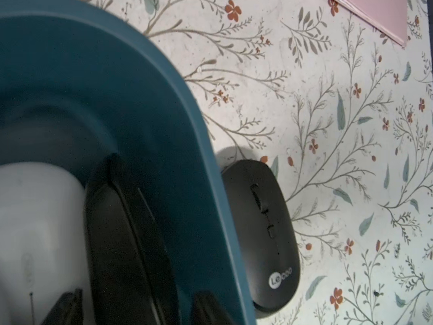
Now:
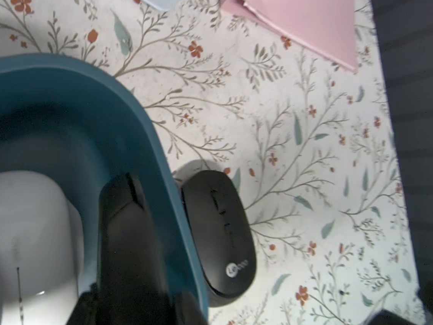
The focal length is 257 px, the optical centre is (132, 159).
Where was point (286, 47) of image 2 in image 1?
[332, 13]
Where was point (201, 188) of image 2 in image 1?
[240, 182]
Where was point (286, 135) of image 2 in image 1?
[329, 118]
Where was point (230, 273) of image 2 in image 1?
[272, 284]
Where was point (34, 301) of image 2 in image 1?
hidden
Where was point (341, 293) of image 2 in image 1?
[375, 294]
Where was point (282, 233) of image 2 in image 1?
[319, 231]
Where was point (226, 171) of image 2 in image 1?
[263, 160]
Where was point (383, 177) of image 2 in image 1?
[423, 167]
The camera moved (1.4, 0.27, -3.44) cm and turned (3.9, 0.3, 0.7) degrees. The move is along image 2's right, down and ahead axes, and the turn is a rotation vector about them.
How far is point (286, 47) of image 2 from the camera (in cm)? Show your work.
In image 1: (332, 13)
Lens distortion: small, but non-square pixels can throw off triangulation
Estimated depth ≈ 27.4 cm
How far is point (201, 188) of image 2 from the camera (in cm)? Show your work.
In image 1: (240, 182)
Lens distortion: small
Corrected for the turn = (240, 182) rotated by (-3.9, -0.3, -0.7) degrees = (240, 198)
Shift in x = 240 - 201 = 39 px
Pixels from centre = 240 - 132 = 108 px
Depth = (focal length * move right - pixels from centre * move ahead) / shift = (257 * 1.4 - 108 * (-3.44)) / 39 = (359.8 - (-371.52)) / 39 = 731.32 / 39 = 18.8 cm
